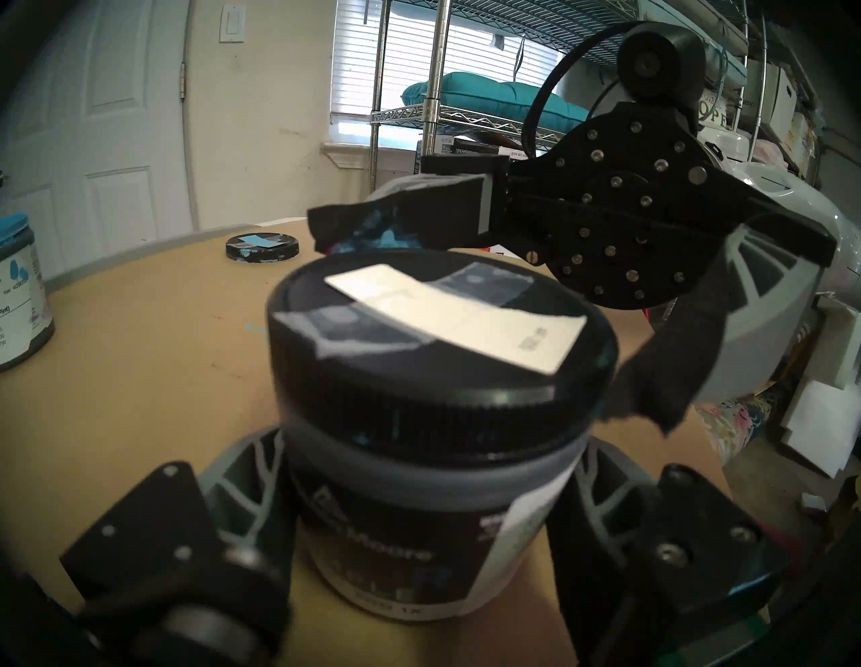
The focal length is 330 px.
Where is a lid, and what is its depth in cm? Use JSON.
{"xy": [425, 399], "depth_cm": 4.5}
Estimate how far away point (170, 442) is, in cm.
11.4
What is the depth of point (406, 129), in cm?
102.8
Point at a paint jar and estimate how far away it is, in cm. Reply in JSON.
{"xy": [432, 452], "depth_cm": 4.8}
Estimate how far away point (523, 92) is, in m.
0.686
